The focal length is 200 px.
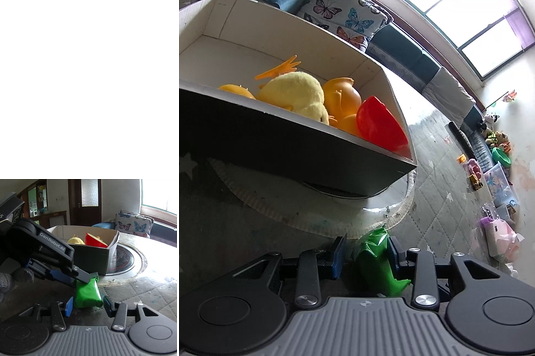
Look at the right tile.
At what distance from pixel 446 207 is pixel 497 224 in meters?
0.194

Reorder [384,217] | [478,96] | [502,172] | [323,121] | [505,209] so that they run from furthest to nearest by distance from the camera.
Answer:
[478,96] → [502,172] → [505,209] → [384,217] → [323,121]

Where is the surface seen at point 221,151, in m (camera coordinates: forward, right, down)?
(0.127, -0.102, -0.022)

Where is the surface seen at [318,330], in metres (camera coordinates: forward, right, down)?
(0.046, -0.012, 0.043)

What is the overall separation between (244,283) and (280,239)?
0.081 meters

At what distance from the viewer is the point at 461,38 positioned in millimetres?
1991

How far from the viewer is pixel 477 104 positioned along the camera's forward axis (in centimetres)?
226.5

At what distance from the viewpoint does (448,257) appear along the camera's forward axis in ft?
0.864

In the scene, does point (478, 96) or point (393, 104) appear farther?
point (478, 96)

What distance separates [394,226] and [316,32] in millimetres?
269

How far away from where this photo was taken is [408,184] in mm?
291

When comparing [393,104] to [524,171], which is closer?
[393,104]

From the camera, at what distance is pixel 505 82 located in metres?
2.046

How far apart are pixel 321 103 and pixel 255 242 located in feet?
0.412

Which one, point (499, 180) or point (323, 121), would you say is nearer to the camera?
point (323, 121)

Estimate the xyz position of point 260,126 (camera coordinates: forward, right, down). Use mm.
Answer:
(112, -59, -32)

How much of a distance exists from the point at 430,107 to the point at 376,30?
1.167 m

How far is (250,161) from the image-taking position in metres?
0.144

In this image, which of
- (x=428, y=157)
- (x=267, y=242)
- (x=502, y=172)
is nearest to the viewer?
(x=267, y=242)

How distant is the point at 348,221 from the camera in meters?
0.191

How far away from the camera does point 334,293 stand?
0.469 ft

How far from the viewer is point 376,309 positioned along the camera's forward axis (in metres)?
0.055
